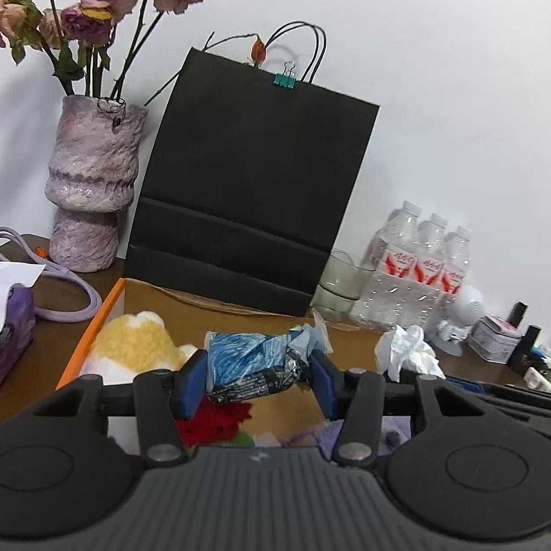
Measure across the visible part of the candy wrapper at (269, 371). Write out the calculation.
True size ~ 2.8 cm
Endpoints: (262, 333), (273, 393)
Size in the image = sqrt((273 - 262)**2 + (393 - 333)**2) = 61 px
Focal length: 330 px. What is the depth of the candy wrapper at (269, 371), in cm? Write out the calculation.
Distance from the camera = focal length * true size / size in the image = 330 * 2.8 / 61 = 15.1 cm
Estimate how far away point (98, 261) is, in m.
0.426
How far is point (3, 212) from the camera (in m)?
0.472
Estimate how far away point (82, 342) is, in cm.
19.5
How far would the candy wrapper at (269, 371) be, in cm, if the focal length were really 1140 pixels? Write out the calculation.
Distance from the camera = focal length * true size / size in the image = 1140 * 2.8 / 61 = 52.3 cm
